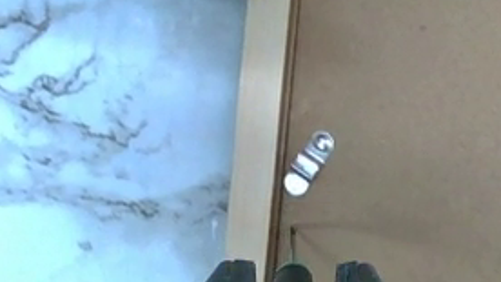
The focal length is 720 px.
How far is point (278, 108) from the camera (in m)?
0.228
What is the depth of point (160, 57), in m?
0.256
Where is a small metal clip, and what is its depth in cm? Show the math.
Pixel: (309, 164)
Edges: (288, 193), (326, 133)
Size in pixels = √((326 - 288)² + (193 - 133)²) = 71 px
Actual size ≈ 2.3 cm
Depth = focal length · actual size / size in pixels = 720 · 2.3 / 71 = 23.3 cm
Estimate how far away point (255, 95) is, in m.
0.229
